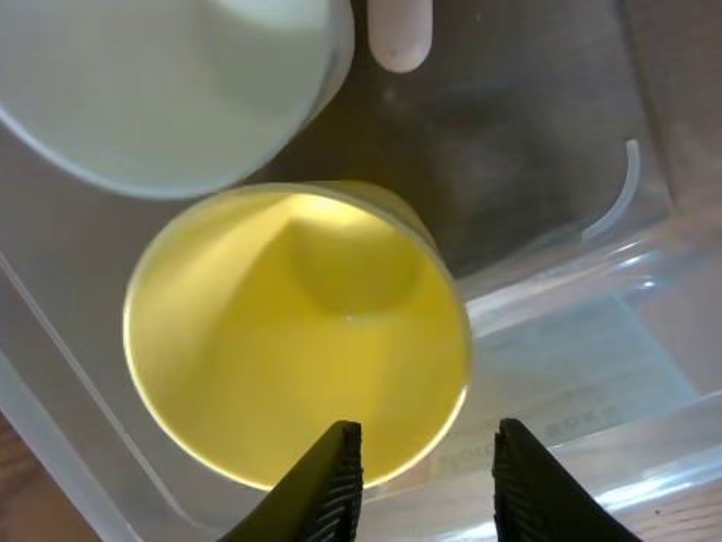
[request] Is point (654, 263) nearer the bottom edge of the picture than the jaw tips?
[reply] no
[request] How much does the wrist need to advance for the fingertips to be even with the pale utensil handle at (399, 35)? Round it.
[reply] ~4 inches
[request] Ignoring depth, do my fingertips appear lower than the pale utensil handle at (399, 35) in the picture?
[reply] yes
